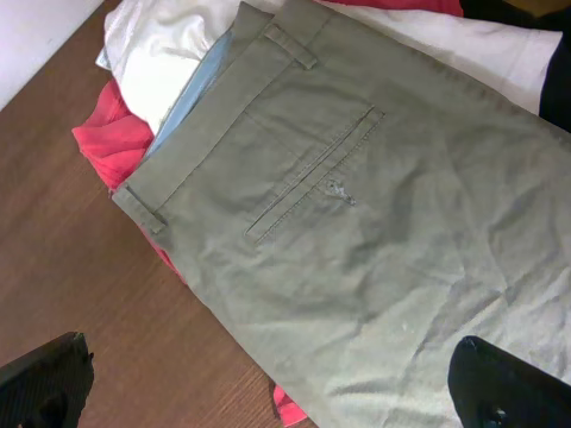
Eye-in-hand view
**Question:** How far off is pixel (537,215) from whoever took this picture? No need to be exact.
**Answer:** approx. 0.26m

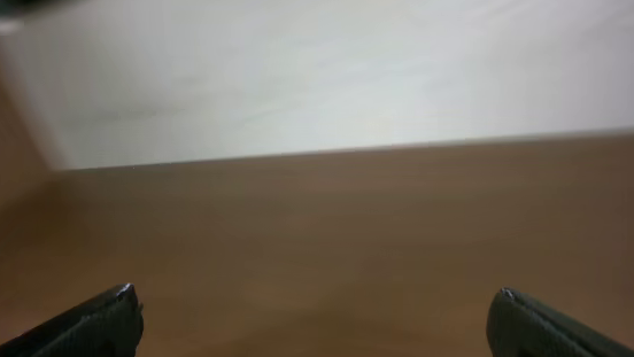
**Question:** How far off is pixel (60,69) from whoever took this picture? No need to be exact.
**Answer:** approx. 0.87m

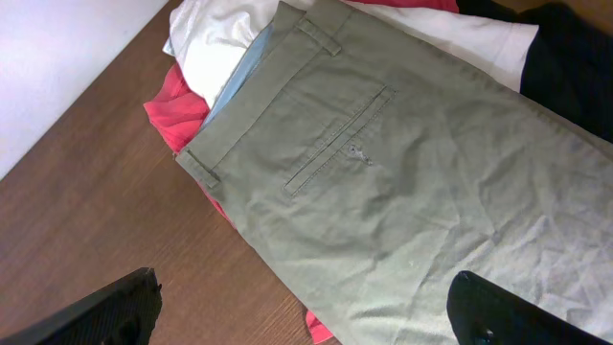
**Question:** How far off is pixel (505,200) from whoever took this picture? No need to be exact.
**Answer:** approx. 0.25m

